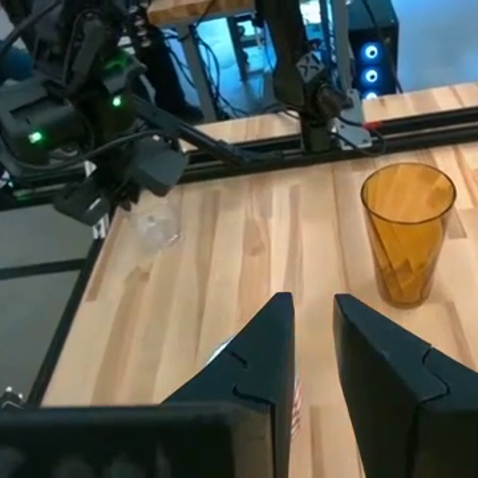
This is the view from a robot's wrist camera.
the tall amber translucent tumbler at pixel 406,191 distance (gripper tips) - 384 mm
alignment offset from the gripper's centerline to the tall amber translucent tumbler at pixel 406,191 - 123 mm right, then 63 mm down
